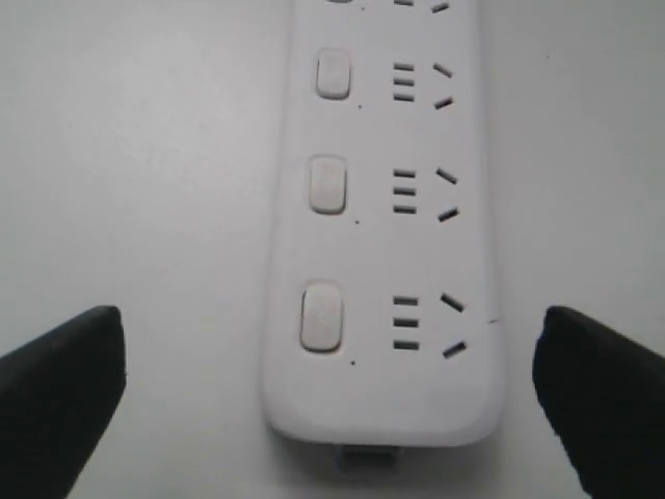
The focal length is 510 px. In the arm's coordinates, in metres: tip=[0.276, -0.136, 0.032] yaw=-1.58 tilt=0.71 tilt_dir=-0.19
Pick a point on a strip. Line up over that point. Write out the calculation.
Strip: at (384, 261)
Spot straight below the gripper: (323, 369)
Offset right in the picture ≈ 0.018 m
Offset up in the picture ≈ 0.032 m
Picture right, in the arm's axes = (cos(yaw), sin(yaw)) = (cos(-1.58), sin(-1.58)) = (-0.009, -1.000)
Picture up, in the arm's axes = (-sin(yaw), cos(yaw)) = (1.000, -0.009)
Move = offset right × picture right + offset up × picture up = 0.018 × (-0.009, -1.000) + 0.032 × (1.000, -0.009) = (0.032, -0.018) m
New position = tip + move = (0.276, -0.136) + (0.032, -0.018) = (0.308, -0.154) m
Distance to move = √(0.032² + (-0.018)²) = 0.037 m
Lined up to begin with (within 0.02 m)? 0.037 ≥ 0.02, so no
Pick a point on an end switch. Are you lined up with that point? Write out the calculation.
End switch: at (320, 317)
Spot straight below the gripper: (323, 369)
Offset right in the picture ≈ -0.001 m
Offset up in the picture ≈ 0.014 m
Picture right, in the arm's axes = (cos(yaw), sin(yaw)) = (cos(-1.58), sin(-1.58)) = (-0.009, -1.000)
Picture up, in the arm's axes = (-sin(yaw), cos(yaw)) = (1.000, -0.009)
Move = offset right × picture right + offset up × picture up = -0.001 × (-0.009, -1.000) + 0.014 × (1.000, -0.009) = (0.014, 0.001) m
New position = tip + move = (0.276, -0.136) + (0.014, 0.001) = (0.290, -0.135) m
Distance to move = √(0.014² + 0.001²) = 0.014 m
Lined up (within 0.02 m)? 0.014 < 0.02, so yes
